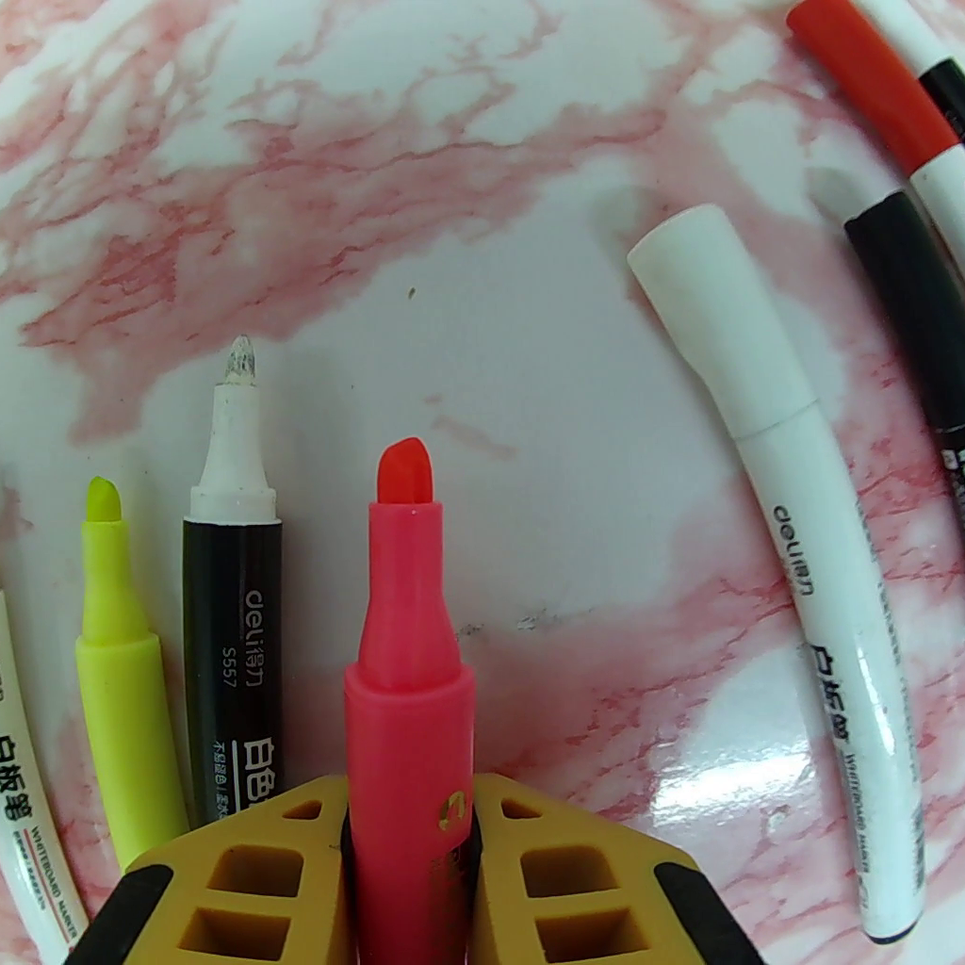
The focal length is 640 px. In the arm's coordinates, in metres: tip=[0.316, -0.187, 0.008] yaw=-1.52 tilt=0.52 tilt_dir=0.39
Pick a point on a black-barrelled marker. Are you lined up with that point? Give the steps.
Black-barrelled marker: pixel (234, 584)
Where the gripper would land: (380, 769)
Error right in the picture ≈ -0.018 m
Error up in the picture ≈ 0.032 m
Picture right, in the arm's axes = (cos(yaw), sin(yaw)) = (cos(-1.52), sin(-1.52)) = (0.051, -0.999)
Picture up, in the arm's axes = (-sin(yaw), cos(yaw)) = (0.999, 0.051)
Move = error right × picture right + error up × picture up = -0.018 × (0.051, -0.999) + 0.032 × (0.999, 0.051) = (0.031, 0.020) m
Goal = tip + move = (0.316, -0.187) + (0.031, 0.020) = (0.347, -0.167) m
Length of the move = √(0.031² + 0.020²) = 0.037 m
Lined up (within 0.02 m)? 0.037 ≥ 0.02, so no
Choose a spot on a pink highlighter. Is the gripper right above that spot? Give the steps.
Pink highlighter: pixel (408, 603)
Where the gripper would land: (380, 769)
Error right in the picture ≈ 0.009 m
Error up in the picture ≈ 0.034 m
Picture right, in the arm's axes = (cos(yaw), sin(yaw)) = (cos(-1.52), sin(-1.52)) = (0.051, -0.999)
Picture up, in the arm's axes = (-sin(yaw), cos(yaw)) = (0.999, 0.051)
Move = error right × picture right + error up × picture up = 0.009 × (0.051, -0.999) + 0.034 × (0.999, 0.051) = (0.034, -0.007) m
Goal = tip + move = (0.316, -0.187) + (0.034, -0.007) = (0.350, -0.194) m
Length of the move = √(0.034² + (-0.007)²) = 0.035 m
Lined up (within 0.02 m)? 0.035 ≥ 0.02, so no
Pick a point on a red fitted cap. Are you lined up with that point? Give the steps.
Red fitted cap: pixel (865, 85)
Where the gripper would land: (380, 769)
Error right in the picture ≈ 0.089 m
Error up in the picture ≈ 0.118 m
Picture right, in the arm's axes = (cos(yaw), sin(yaw)) = (cos(-1.52), sin(-1.52)) = (0.051, -0.999)
Picture up, in the arm's axes = (-sin(yaw), cos(yaw)) = (0.999, 0.051)
Move = error right × picture right + error up × picture up = 0.089 × (0.051, -0.999) + 0.118 × (0.999, 0.051) = (0.122, -0.083) m
Goal = tip + move = (0.316, -0.187) + (0.122, -0.083) = (0.438, -0.270) m
Length of the move = √(0.122² + (-0.083)²) = 0.148 m
Lined up (within 0.02 m)? 0.148 ≥ 0.02, so no
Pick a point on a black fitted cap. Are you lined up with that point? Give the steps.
Black fitted cap: pixel (898, 245)
Where the gripper would land: (380, 769)
Error right in the picture ≈ 0.083 m
Error up in the picture ≈ 0.084 m
Picture right, in the arm's axes = (cos(yaw), sin(yaw)) = (cos(-1.52), sin(-1.52)) = (0.051, -0.999)
Picture up, in the arm's axes = (-sin(yaw), cos(yaw)) = (0.999, 0.051)
Move = error right × picture right + error up × picture up = 0.083 × (0.051, -0.999) + 0.084 × (0.999, 0.051) = (0.088, -0.079) m
Goal = tip + move = (0.316, -0.187) + (0.088, -0.079) = (0.404, -0.266) m
Length of the move = √(0.088² + (-0.079)²) = 0.118 m
Lined up (within 0.02 m)? 0.118 ≥ 0.02, so no
